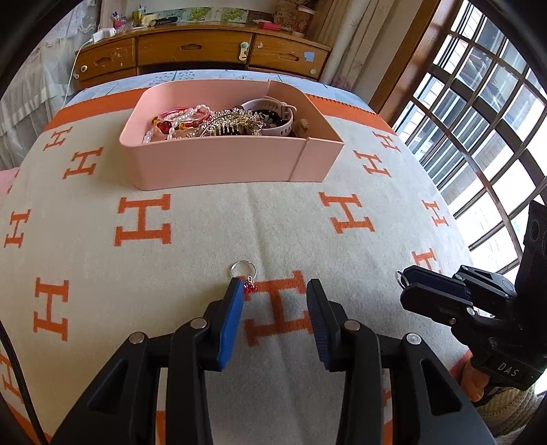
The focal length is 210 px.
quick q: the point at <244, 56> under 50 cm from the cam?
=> No
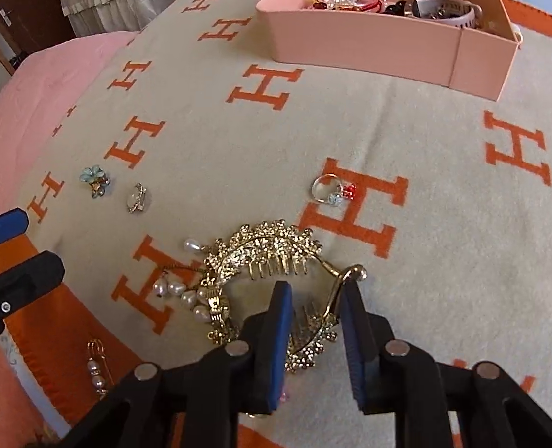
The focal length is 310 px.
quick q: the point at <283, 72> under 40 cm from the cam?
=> Yes
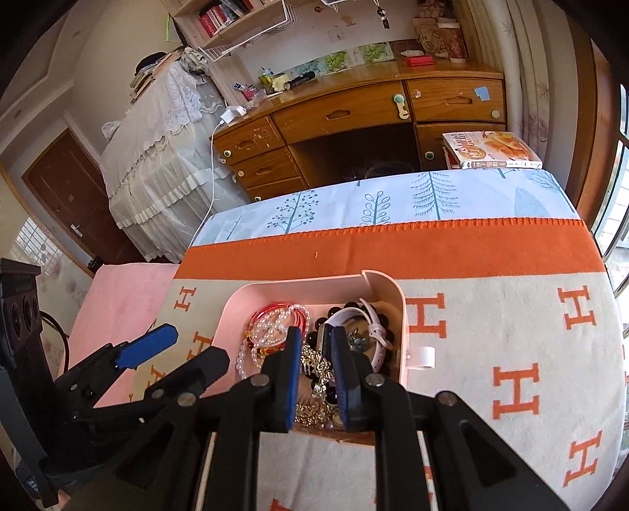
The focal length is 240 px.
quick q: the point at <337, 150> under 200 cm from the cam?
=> Yes
